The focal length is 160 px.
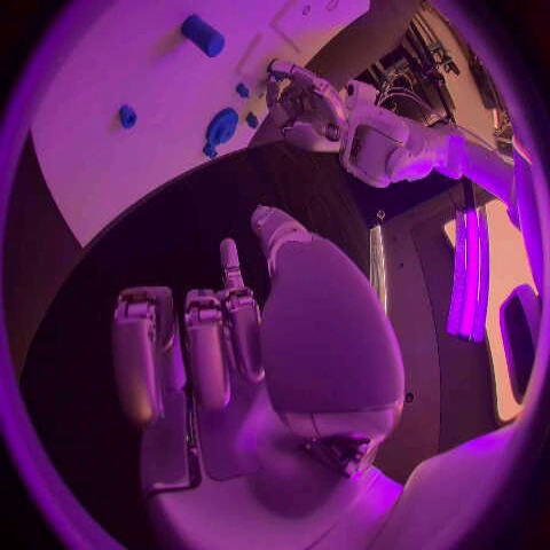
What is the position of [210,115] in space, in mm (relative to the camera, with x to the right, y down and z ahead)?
(-88, -184, 167)

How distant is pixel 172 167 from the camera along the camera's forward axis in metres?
0.19

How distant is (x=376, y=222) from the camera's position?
2079 mm

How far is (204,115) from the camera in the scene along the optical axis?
15.9 centimetres

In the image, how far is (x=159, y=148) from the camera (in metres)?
0.14

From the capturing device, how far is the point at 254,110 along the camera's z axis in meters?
0.24

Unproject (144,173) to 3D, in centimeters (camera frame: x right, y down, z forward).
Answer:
(-16.9, -10.8, 14.9)

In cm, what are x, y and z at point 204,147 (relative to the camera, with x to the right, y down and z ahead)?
(-11.7, -17.9, 22.1)

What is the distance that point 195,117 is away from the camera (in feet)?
0.49

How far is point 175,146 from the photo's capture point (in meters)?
0.16

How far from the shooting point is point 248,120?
0.24 m

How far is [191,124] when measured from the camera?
0.507 ft
